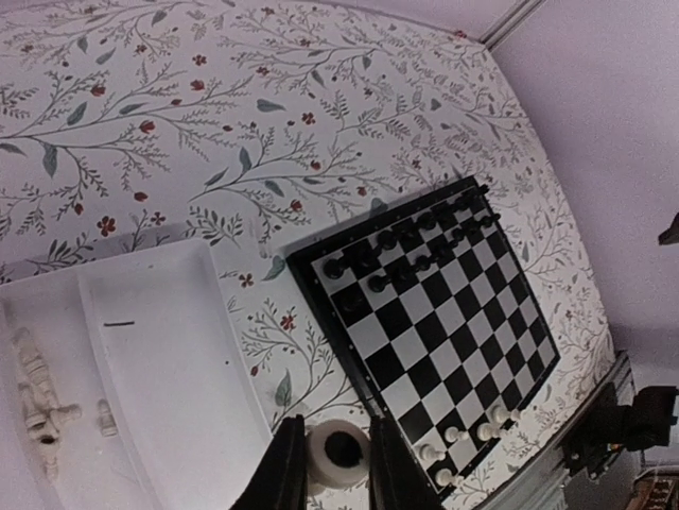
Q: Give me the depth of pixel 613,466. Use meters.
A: 0.441m
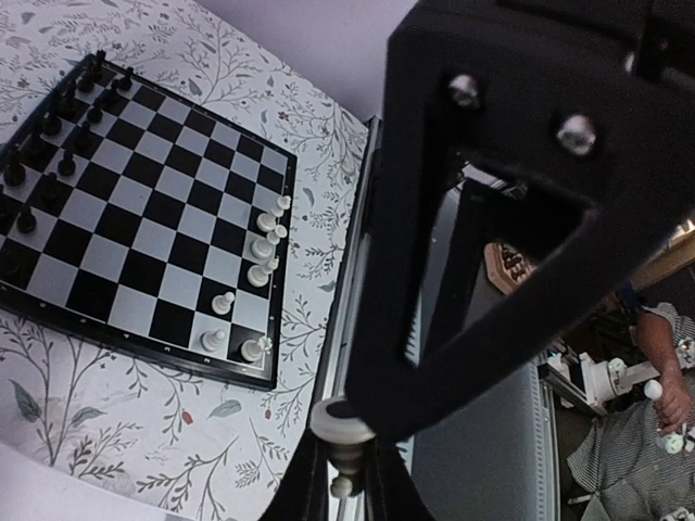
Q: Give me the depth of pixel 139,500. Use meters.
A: 0.185m
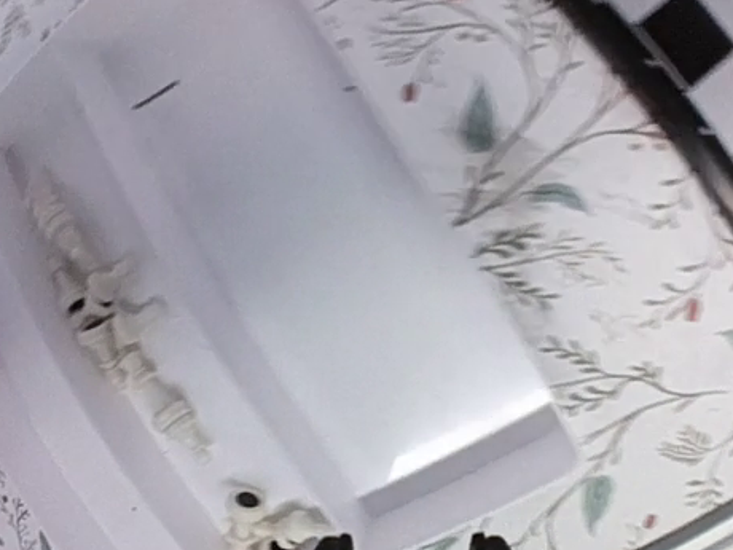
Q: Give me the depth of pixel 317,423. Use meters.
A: 0.234m
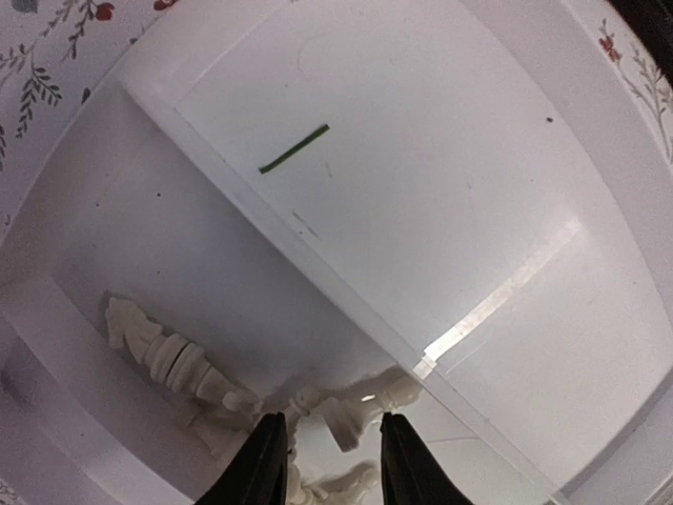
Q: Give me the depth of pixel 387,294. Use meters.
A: 0.114m
